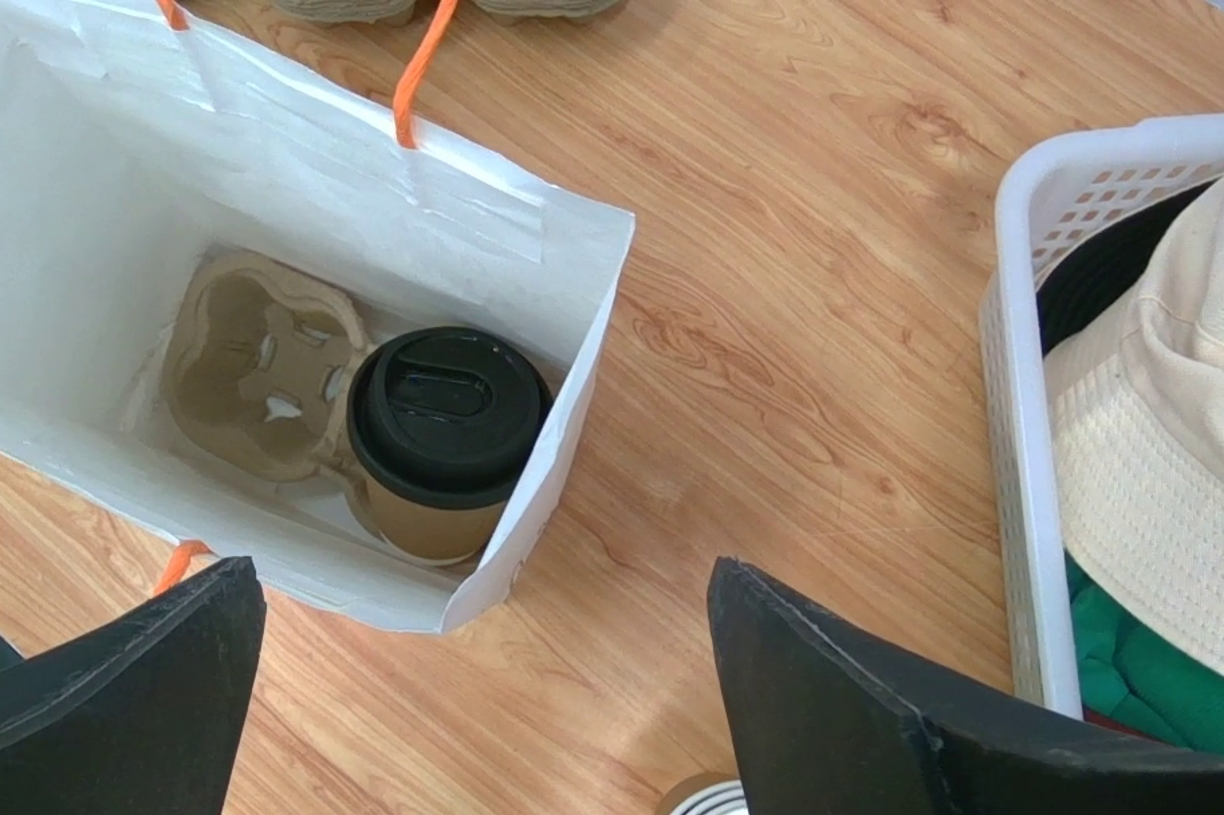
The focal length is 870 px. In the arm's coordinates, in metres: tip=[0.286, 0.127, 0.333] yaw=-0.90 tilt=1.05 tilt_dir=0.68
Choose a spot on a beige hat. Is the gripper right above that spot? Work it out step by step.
Beige hat: pixel (1203, 380)
Going straight down, the gripper lands at: (508, 612)
Error right in the picture ≈ 0.258 m
Error up in the picture ≈ 0.079 m
Picture right, in the arm's axes = (cos(yaw), sin(yaw)) = (cos(-0.90), sin(-0.90)) = (0.622, -0.783)
Picture up, in the arm's axes = (-sin(yaw), cos(yaw)) = (0.783, 0.622)
Move = error right × picture right + error up × picture up = 0.258 × (0.622, -0.783) + 0.079 × (0.783, 0.622) = (0.222, -0.153) m
Target = tip + move = (0.286, 0.127) + (0.222, -0.153) = (0.508, -0.026) m
Distance to move = √(0.222² + (-0.153)²) = 0.270 m
Lined up (within 0.02 m)? 0.270 ≥ 0.02, so no
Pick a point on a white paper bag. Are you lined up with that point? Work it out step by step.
White paper bag: pixel (52, 145)
Going straight down, the gripper lands at: (508, 612)
Error right in the picture ≈ -0.157 m
Error up in the picture ≈ 0.162 m
Picture right, in the arm's axes = (cos(yaw), sin(yaw)) = (cos(-0.90), sin(-0.90)) = (0.622, -0.783)
Picture up, in the arm's axes = (-sin(yaw), cos(yaw)) = (0.783, 0.622)
Move = error right × picture right + error up × picture up = -0.157 × (0.622, -0.783) + 0.162 × (0.783, 0.622) = (0.029, 0.224) m
Target = tip + move = (0.286, 0.127) + (0.029, 0.224) = (0.315, 0.351) m
Distance to move = √(0.029² + 0.224²) = 0.226 m
Lined up (within 0.02 m)? 0.226 ≥ 0.02, so no
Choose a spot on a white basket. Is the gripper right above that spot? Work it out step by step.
White basket: pixel (1095, 172)
Going straight down, the gripper lands at: (508, 612)
Error right in the picture ≈ 0.263 m
Error up in the picture ≈ 0.187 m
Picture right, in the arm's axes = (cos(yaw), sin(yaw)) = (cos(-0.90), sin(-0.90)) = (0.622, -0.783)
Picture up, in the arm's axes = (-sin(yaw), cos(yaw)) = (0.783, 0.622)
Move = error right × picture right + error up × picture up = 0.263 × (0.622, -0.783) + 0.187 × (0.783, 0.622) = (0.310, -0.090) m
Target = tip + move = (0.286, 0.127) + (0.310, -0.090) = (0.596, 0.037) m
Distance to move = √(0.310² + (-0.090)²) = 0.323 m
Lined up (within 0.02 m)? 0.323 ≥ 0.02, so no
